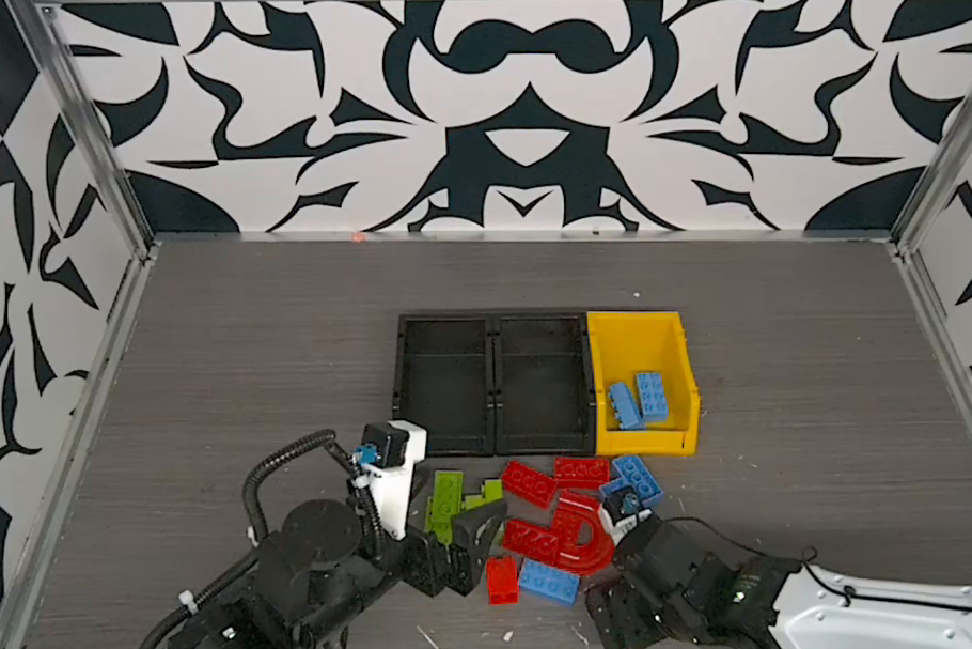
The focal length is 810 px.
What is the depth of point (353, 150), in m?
1.156
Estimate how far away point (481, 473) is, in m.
0.958
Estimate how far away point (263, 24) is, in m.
1.017
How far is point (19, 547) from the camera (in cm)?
96.2
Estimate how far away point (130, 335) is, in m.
1.189
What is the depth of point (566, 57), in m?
1.065
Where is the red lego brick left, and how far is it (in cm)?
(520, 480), 95.7 cm
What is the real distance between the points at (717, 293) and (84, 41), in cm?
93.0
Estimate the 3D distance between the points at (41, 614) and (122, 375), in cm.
35.7
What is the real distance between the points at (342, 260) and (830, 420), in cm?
72.5
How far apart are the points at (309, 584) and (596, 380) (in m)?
0.501
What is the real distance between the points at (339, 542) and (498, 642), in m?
0.362
